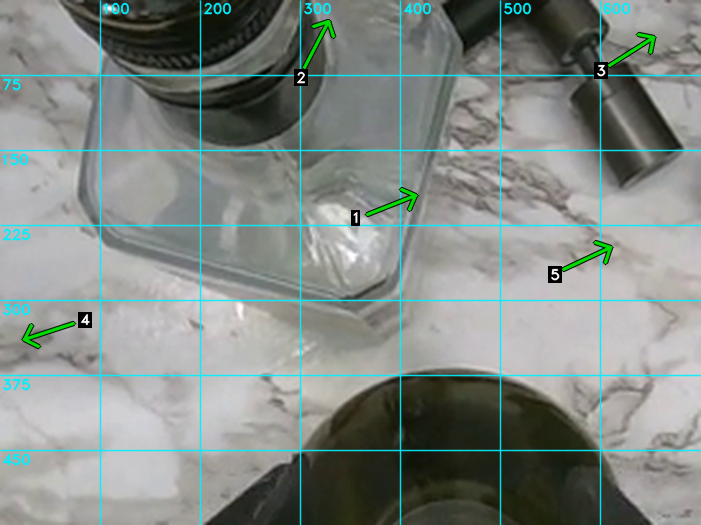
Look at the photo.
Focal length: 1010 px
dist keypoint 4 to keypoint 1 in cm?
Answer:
24.1
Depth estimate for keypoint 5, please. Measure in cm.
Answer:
38.2
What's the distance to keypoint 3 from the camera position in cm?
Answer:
39.1
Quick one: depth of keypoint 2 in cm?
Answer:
17.6
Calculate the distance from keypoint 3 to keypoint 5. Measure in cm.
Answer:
8.5
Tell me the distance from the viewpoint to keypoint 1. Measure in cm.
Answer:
20.1
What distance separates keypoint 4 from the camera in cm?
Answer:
39.5
